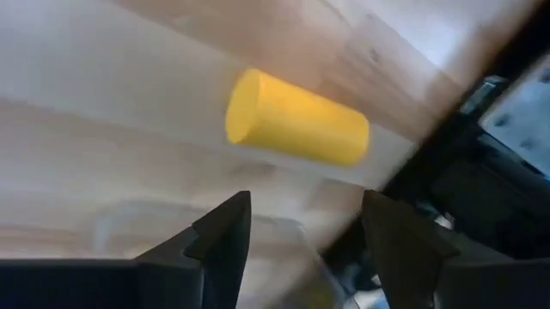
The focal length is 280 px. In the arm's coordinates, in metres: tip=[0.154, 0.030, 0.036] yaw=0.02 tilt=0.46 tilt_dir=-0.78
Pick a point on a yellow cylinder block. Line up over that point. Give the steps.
Yellow cylinder block: pixel (296, 129)
Going straight down, the gripper lands at: (268, 134)
Offset right in the image ~ 0.002 m
Offset up in the image ~ 0.021 m
Image right, in the arm's axes = (cos(yaw), sin(yaw)) = (cos(0.02), sin(0.02)) = (1.000, 0.020)
Image up, in the arm's axes = (-sin(yaw), cos(yaw)) = (-0.020, 1.000)
Move = offset right * image right + offset up * image up = 0.002 * (1.000, 0.020) + 0.021 * (-0.020, 1.000) = (0.002, 0.021) m
Goal = tip + move = (0.154, 0.030) + (0.002, 0.021) = (0.156, 0.051) m
Length of the move = sqrt(0.002**2 + 0.021**2) = 0.021 m
Lined up to begin with (within 0.02 m)? 0.021 >= 0.02, so no
